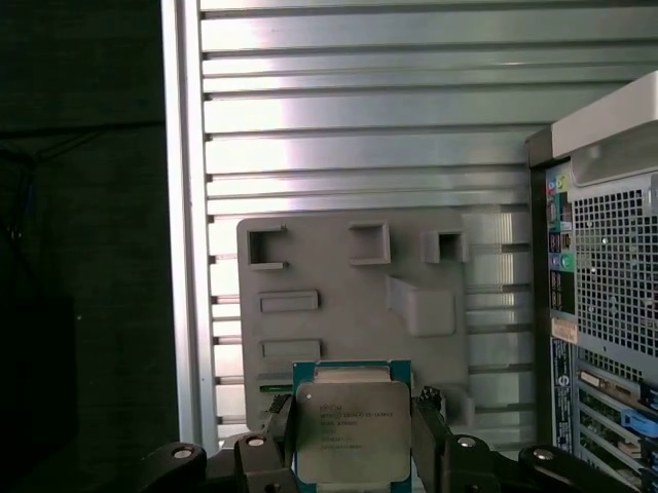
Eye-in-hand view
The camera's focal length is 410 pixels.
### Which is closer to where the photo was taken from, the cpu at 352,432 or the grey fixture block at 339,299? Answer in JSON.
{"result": "cpu"}

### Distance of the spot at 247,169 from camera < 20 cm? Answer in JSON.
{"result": false}

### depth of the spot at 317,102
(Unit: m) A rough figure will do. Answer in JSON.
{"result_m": 0.39}

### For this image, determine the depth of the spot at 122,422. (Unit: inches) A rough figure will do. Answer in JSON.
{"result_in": 48}

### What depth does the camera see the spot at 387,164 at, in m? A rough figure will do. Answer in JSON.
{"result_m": 0.40}

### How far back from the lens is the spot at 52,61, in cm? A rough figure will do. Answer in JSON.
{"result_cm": 121}

